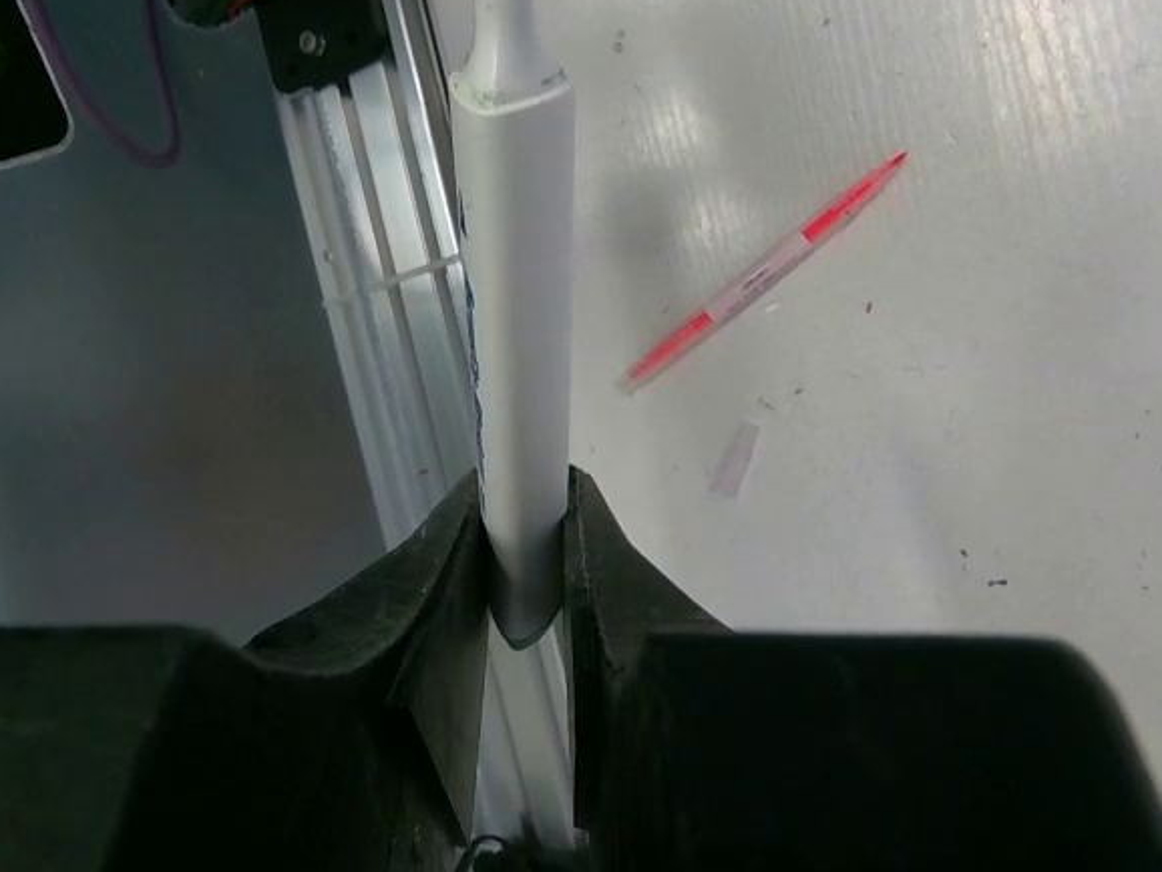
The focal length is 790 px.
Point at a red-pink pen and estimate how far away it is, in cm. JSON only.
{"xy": [797, 248], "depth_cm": 30.6}
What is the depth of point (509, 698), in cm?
40.4
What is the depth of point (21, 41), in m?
0.16
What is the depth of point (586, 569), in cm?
9.6
